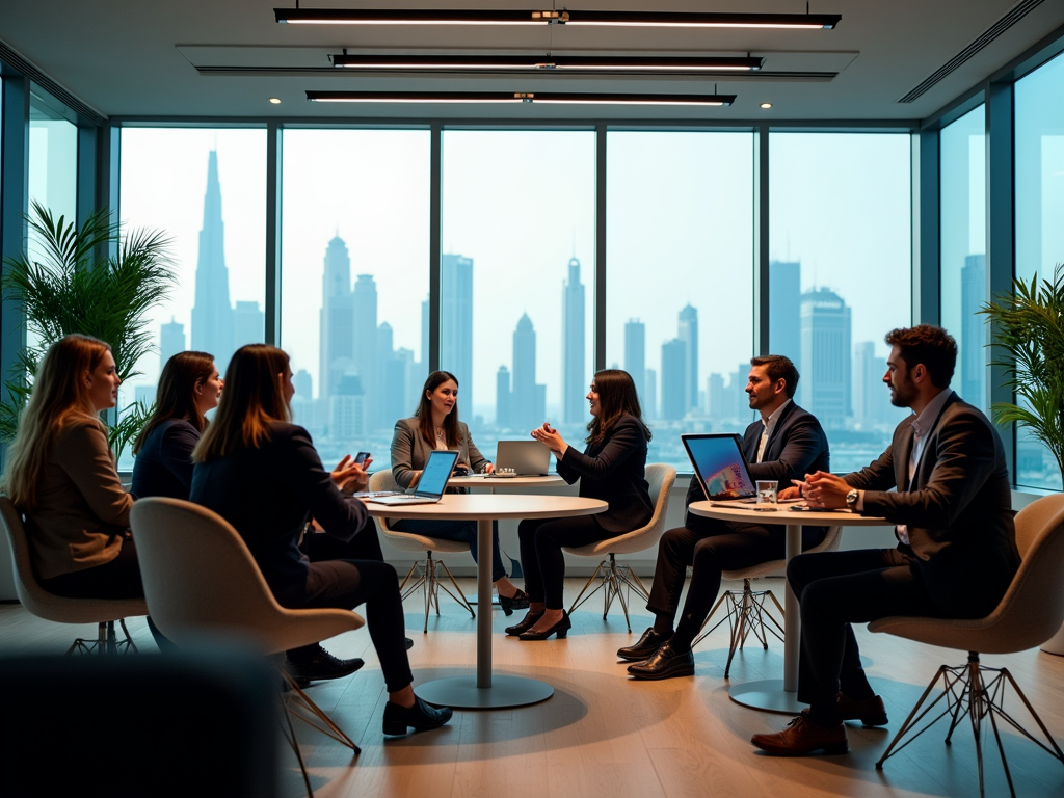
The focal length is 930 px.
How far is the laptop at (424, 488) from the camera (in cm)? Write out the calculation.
Edge pixels: (374, 503), (456, 452)
Physical size ≈ 40.7 cm
Size in the image = √((456 - 374)² + (503 - 452)²) = 97 px
Depth = focal length · physical size / size in the image = 930 · 40.7 / 97 = 390.2 cm
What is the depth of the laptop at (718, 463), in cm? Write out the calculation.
Edge pixels: (681, 435), (756, 494)
Physical size ≈ 37.9 cm
Size in the image = √((756 - 681)² + (494 - 435)²) = 95 px
Depth = focal length · physical size / size in the image = 930 · 37.9 / 95 = 371.0 cm
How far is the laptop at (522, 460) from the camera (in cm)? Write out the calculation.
Edge pixels: (496, 454), (549, 460)
Physical size ≈ 31.0 cm
Size in the image = √((549 - 496)² + (460 - 454)²) = 53 px
Depth = focal length · physical size / size in the image = 930 · 31.0 / 53 = 544.0 cm
